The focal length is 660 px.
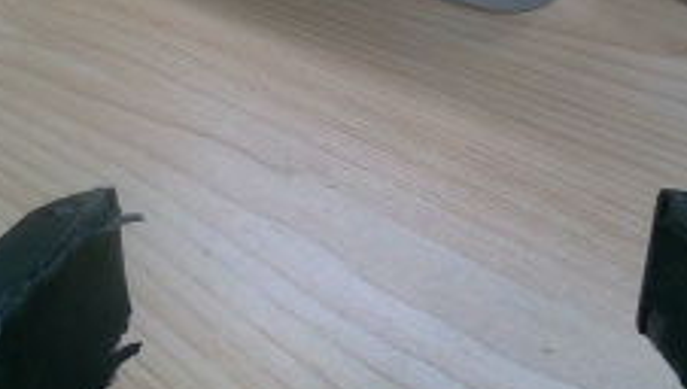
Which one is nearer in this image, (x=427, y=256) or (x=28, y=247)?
(x=28, y=247)

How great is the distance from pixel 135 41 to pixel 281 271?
4.39 inches

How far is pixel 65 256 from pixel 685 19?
20.0cm

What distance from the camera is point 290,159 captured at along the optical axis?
8.01 inches

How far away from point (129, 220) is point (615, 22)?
0.164 m

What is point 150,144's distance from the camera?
0.703 ft

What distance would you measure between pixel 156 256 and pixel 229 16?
0.095 meters

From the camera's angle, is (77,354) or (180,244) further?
(180,244)

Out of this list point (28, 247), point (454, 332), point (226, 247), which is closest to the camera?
point (28, 247)

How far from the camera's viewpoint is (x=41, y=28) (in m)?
0.251

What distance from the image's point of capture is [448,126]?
200 millimetres

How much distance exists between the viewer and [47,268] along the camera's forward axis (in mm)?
73

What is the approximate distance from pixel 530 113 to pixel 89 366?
0.498 ft

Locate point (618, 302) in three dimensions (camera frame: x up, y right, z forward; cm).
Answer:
(-2.7, 6.9, 16.7)

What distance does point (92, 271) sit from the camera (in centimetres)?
8.3

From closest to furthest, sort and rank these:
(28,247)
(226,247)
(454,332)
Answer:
(28,247), (454,332), (226,247)

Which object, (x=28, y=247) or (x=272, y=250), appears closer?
(x=28, y=247)

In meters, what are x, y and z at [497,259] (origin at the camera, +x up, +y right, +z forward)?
(-0.017, 0.041, 0.177)

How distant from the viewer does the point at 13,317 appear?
6.6 centimetres

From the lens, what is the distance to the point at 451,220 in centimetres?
18.5

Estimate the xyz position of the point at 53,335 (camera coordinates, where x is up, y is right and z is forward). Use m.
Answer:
(-0.016, -0.033, 0.074)

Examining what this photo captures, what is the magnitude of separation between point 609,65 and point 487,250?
0.073 metres

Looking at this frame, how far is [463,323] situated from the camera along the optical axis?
0.170 metres
